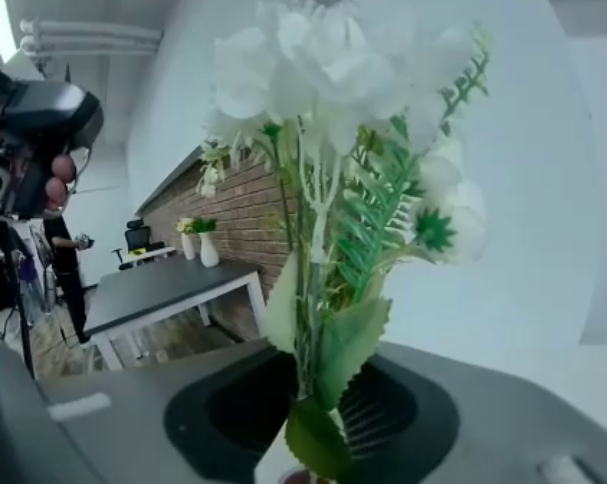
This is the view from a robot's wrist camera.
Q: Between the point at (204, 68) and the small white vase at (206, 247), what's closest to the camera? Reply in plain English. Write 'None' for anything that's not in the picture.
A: For the point at (204, 68) versus the small white vase at (206, 247), closer to the camera is the point at (204, 68).
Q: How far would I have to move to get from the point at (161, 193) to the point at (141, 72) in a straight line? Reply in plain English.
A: The distance from the point at (161, 193) to the point at (141, 72) is 62.1 inches.
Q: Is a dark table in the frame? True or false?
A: true
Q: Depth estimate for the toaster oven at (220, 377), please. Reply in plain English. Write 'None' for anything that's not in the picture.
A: None
